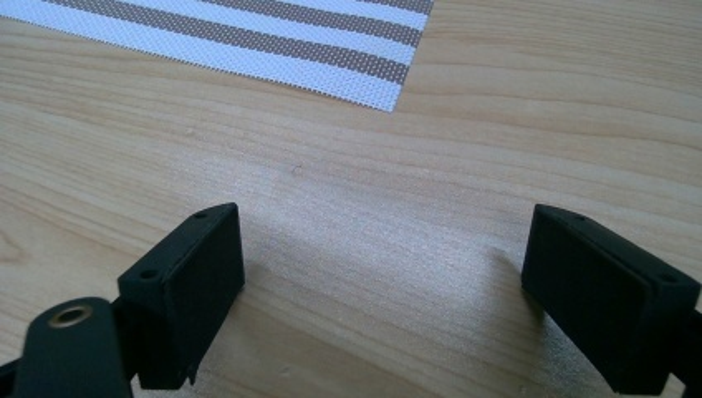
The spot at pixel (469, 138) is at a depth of 128 mm.
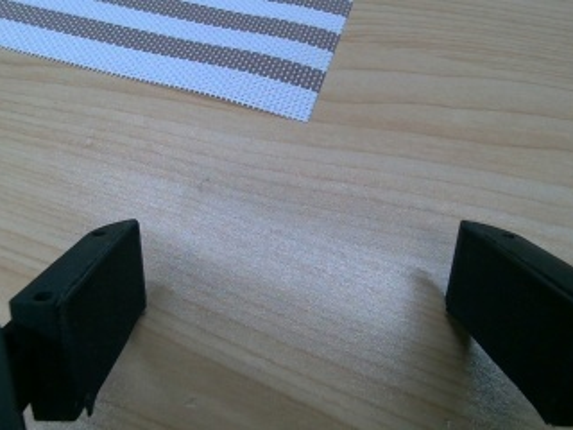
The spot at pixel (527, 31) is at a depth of 163 mm.
